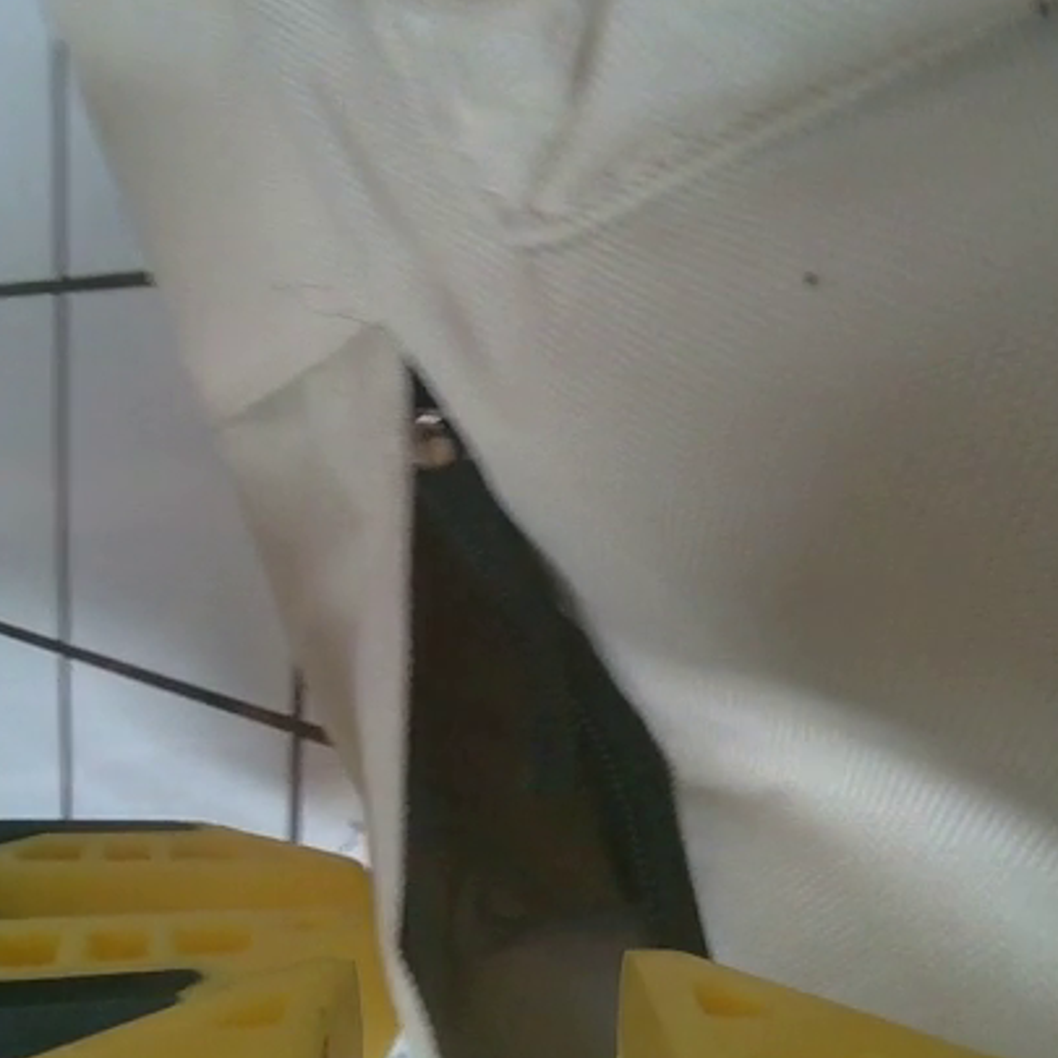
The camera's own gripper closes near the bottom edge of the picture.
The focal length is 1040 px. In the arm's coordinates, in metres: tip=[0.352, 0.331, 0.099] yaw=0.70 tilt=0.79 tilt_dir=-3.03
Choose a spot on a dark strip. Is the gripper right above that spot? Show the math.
Dark strip: at (92, 283)
Where the gripper would land: (838, 823)
Offset right in the picture ~ -0.191 m
Offset up in the picture ~ 0.115 m
Picture right, in the arm's axes = (cos(yaw), sin(yaw)) = (cos(0.70), sin(0.70)) = (0.765, 0.644)
Picture up, in the arm's axes = (-sin(yaw), cos(yaw)) = (-0.644, 0.765)
Move = offset right * picture right + offset up * picture up = -0.191 * (0.765, 0.644) + 0.115 * (-0.644, 0.765) = (-0.220, -0.035) m
Target = tip + move = (0.352, 0.331) + (-0.220, -0.035) = (0.132, 0.296) m
Length of the move = sqrt((-0.220)**2 + (-0.035)**2) = 0.223 m
Lined up (within 0.02 m)? 0.223 >= 0.02, so no
